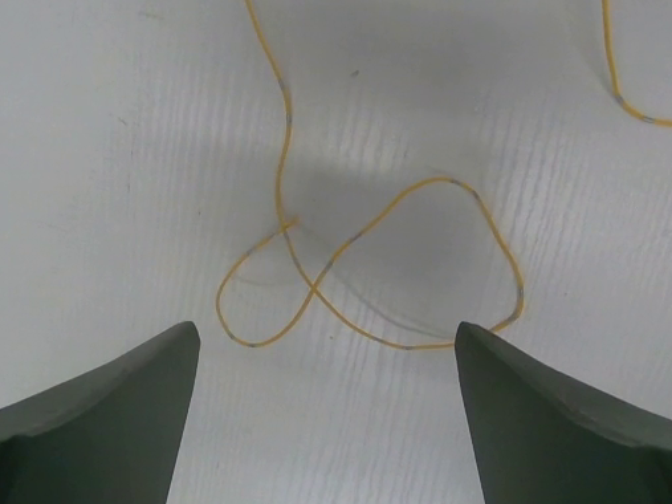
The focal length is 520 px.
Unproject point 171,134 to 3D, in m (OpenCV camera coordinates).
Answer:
(-0.068, -0.049, 0.217)

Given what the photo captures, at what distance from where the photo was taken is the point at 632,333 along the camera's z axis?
20.3 cm

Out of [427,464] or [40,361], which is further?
[40,361]

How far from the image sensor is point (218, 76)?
20.9 cm

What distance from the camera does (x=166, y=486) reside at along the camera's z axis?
0.122m

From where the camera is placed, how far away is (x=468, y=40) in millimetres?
193

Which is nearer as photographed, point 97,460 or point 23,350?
point 97,460

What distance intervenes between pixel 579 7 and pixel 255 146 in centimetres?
12.8

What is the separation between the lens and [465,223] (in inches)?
8.09

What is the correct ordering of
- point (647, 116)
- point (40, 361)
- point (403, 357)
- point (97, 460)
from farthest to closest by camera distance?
point (40, 361) > point (403, 357) > point (647, 116) > point (97, 460)

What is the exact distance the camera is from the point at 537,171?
0.649 feet

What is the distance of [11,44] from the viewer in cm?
21.9

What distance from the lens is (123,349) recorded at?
24.0 centimetres

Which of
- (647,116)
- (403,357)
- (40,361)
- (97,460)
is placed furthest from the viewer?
(40,361)

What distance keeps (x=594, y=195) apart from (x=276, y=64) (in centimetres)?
13.1

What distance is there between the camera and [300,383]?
0.752 ft

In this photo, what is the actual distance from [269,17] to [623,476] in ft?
0.629

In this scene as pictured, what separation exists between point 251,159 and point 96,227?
3.11 inches

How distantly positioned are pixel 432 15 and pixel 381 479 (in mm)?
196

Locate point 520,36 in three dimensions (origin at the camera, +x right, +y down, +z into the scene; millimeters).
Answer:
(66, -77, 191)

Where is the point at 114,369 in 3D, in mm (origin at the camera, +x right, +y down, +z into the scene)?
(-46, 24, 105)

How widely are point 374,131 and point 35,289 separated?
17.4 centimetres
